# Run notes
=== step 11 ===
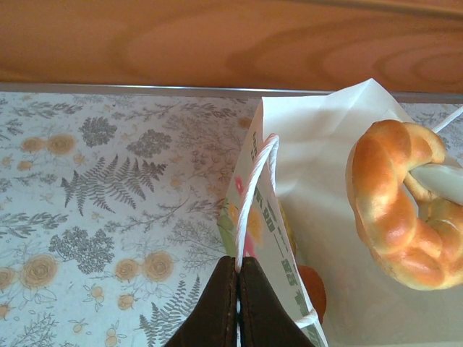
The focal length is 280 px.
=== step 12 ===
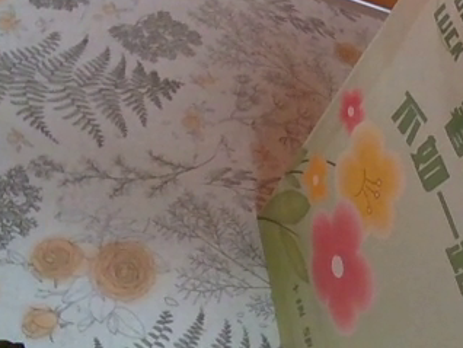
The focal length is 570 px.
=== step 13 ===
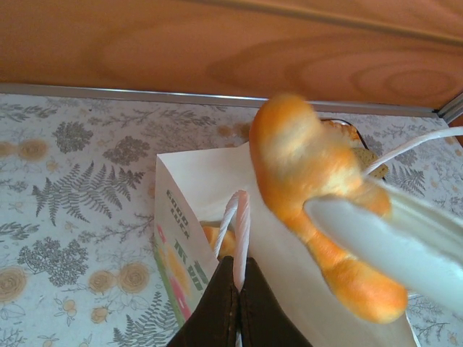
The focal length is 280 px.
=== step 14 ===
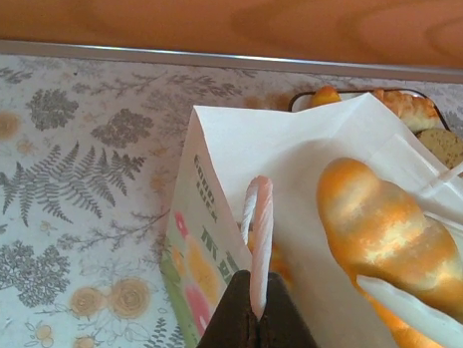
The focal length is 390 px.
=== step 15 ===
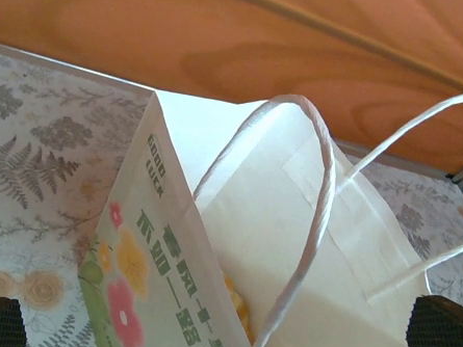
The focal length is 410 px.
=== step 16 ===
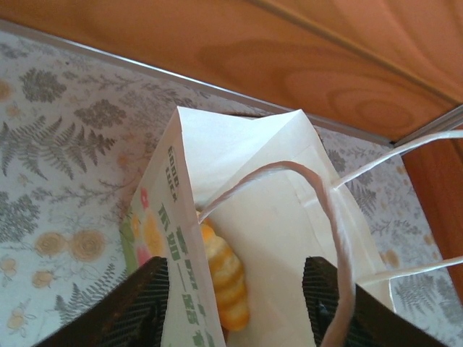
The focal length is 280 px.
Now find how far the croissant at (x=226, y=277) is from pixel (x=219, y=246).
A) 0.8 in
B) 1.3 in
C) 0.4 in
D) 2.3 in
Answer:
B)
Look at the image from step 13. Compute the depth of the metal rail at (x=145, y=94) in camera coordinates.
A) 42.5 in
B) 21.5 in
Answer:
B)
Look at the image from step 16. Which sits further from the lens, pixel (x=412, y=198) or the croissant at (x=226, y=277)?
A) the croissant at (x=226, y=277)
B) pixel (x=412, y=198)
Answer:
B)
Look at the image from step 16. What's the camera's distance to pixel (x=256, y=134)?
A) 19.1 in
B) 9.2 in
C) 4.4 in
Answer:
B)
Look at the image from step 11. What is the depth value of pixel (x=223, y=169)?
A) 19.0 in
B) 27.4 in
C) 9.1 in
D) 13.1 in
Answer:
A)
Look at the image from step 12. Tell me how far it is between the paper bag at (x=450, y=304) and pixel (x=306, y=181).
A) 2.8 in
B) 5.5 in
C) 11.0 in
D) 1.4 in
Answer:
B)
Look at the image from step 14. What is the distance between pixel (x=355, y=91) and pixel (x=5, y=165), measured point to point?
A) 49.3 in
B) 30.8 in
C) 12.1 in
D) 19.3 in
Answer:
D)
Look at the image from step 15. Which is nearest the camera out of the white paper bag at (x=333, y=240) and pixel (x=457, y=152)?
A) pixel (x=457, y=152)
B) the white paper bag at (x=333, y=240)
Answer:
B)
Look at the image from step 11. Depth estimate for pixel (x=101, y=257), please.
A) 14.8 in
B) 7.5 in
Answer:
A)
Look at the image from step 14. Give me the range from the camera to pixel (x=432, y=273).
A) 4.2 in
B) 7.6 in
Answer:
B)
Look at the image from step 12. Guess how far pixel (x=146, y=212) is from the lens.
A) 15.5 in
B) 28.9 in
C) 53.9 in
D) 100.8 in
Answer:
A)
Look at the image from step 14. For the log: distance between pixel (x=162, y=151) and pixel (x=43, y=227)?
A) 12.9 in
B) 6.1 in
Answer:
B)
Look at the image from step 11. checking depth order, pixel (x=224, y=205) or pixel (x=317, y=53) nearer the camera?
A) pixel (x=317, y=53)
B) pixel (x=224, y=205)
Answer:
B)
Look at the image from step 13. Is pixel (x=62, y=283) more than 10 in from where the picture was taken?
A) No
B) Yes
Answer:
B)
